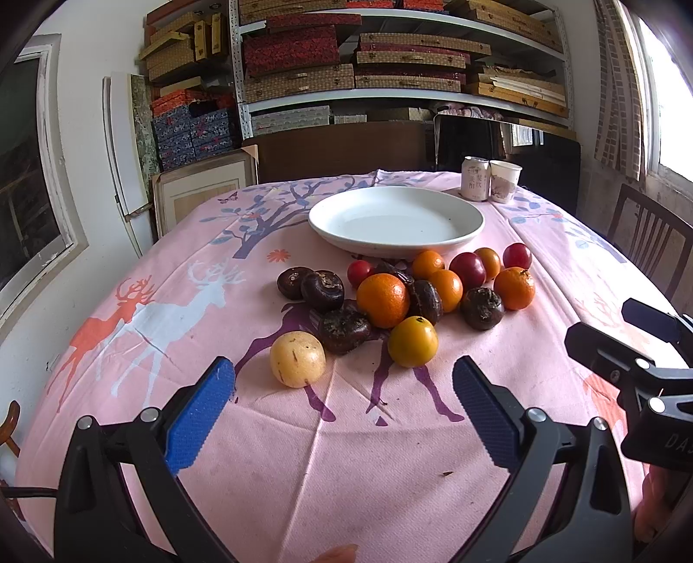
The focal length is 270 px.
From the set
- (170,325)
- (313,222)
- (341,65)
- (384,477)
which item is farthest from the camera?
(341,65)

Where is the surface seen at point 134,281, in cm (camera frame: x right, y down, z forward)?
(-31.7, -0.5, 31.4)

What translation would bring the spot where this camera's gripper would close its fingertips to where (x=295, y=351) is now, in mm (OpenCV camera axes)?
(-32, 10, 46)

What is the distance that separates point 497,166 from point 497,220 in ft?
0.47

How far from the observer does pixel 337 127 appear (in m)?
1.11

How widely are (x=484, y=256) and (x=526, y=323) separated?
88 millimetres

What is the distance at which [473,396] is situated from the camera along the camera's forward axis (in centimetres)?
8.8

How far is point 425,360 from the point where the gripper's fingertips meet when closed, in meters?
0.08

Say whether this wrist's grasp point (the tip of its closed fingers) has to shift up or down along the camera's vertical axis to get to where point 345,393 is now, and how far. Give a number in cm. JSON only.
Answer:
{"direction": "down", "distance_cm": 4.2}

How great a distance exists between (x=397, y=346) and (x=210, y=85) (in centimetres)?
205.8

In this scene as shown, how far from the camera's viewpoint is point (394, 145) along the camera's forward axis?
1141 mm

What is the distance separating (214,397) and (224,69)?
194.6cm

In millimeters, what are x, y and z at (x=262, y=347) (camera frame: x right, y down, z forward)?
(-70, 55, 222)

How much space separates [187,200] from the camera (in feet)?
3.90

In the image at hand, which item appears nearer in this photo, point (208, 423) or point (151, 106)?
point (208, 423)

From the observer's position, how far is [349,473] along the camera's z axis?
0.13 meters

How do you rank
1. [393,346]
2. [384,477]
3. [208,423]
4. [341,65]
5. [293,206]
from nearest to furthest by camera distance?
[208,423] → [384,477] → [393,346] → [293,206] → [341,65]

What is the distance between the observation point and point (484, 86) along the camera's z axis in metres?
0.90

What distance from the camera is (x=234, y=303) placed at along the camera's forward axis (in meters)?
0.28

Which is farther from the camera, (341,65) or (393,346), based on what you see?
(341,65)

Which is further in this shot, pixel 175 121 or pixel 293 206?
pixel 175 121

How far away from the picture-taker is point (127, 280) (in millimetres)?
316

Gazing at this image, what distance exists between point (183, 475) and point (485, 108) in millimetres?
1727

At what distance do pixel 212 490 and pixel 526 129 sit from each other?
160.7 centimetres

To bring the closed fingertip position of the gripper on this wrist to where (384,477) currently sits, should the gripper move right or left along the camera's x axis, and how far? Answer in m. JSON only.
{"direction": "right", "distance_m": 0.025}

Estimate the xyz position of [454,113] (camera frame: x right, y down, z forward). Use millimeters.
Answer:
(578, -888, 1084)

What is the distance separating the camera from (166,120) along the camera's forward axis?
1.07 metres
